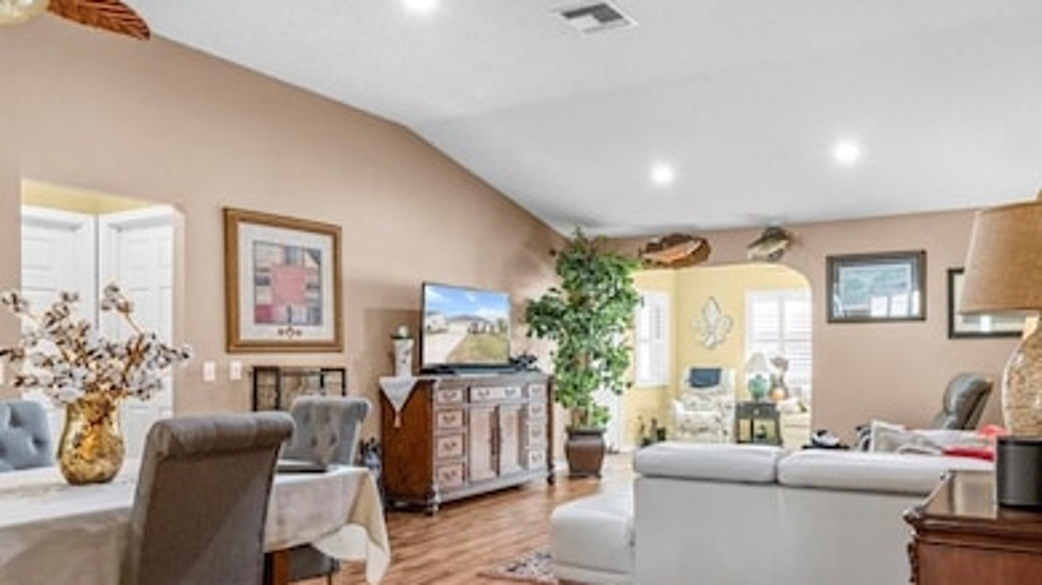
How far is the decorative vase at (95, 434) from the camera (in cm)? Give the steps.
Opposite edges: (90, 393), (90, 485)
True span ≈ 29.1 cm
Apparent span = 485 − 393 = 92 px
Focal length ≈ 820 px
Distance = focal length × true span / apparent span = 820 × 29.1 / 92 = 259.4 cm
